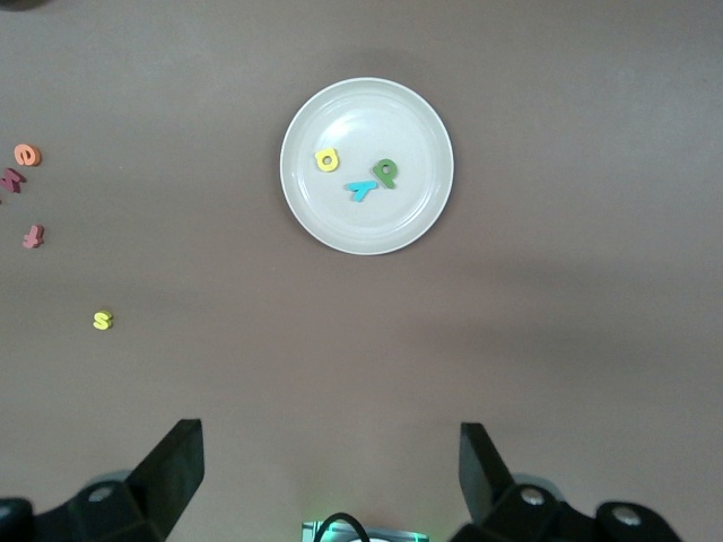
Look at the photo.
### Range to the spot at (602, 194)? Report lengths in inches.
20 inches

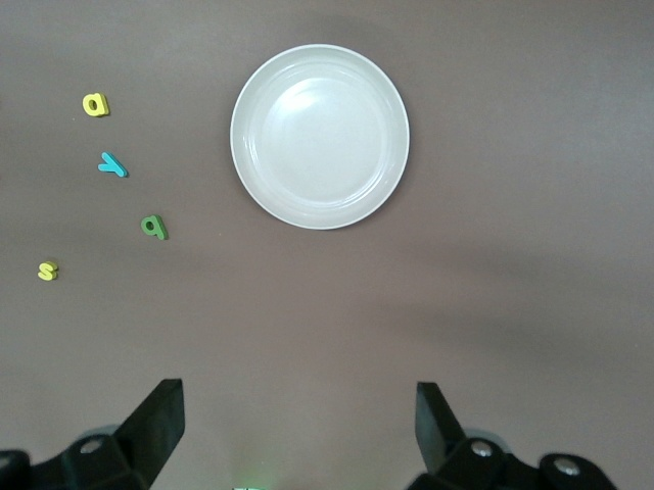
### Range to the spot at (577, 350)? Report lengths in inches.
20 inches

